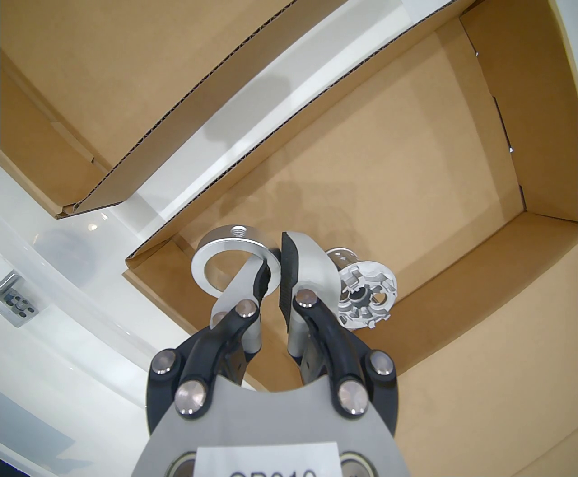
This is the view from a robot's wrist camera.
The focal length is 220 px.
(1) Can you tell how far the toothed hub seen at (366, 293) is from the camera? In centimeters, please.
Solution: Estimated at 17.2 cm.
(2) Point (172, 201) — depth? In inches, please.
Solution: It's about 7.3 in away.
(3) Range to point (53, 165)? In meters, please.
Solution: Close to 0.133 m.
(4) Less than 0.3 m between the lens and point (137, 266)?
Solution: Yes.
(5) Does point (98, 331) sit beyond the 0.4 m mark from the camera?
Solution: No.
